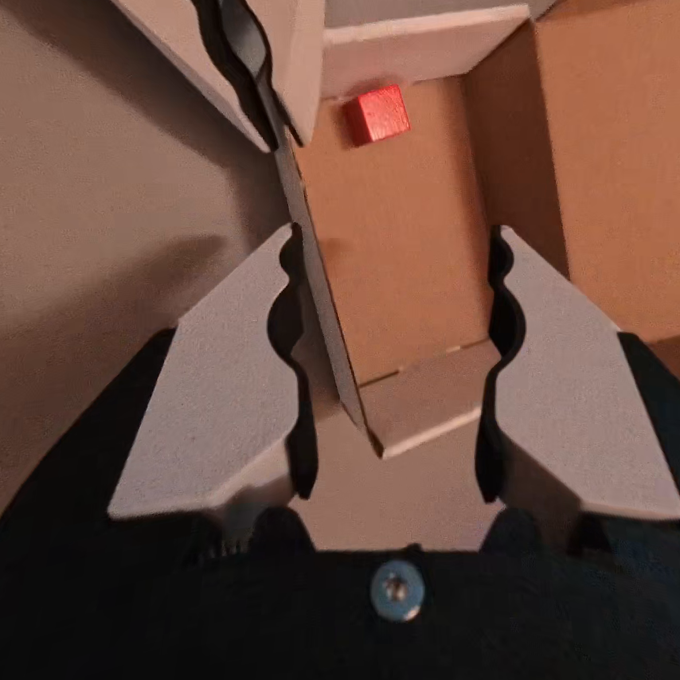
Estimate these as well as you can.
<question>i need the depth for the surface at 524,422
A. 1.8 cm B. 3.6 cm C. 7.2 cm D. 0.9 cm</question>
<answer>C. 7.2 cm</answer>
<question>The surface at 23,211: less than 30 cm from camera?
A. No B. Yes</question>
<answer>B. Yes</answer>
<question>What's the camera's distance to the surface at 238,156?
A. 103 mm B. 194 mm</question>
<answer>B. 194 mm</answer>
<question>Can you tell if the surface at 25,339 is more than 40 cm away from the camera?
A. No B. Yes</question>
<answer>A. No</answer>
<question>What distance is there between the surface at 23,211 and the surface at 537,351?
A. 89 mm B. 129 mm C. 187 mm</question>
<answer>C. 187 mm</answer>
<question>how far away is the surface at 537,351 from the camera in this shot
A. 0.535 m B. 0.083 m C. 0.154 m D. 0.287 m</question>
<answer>B. 0.083 m</answer>
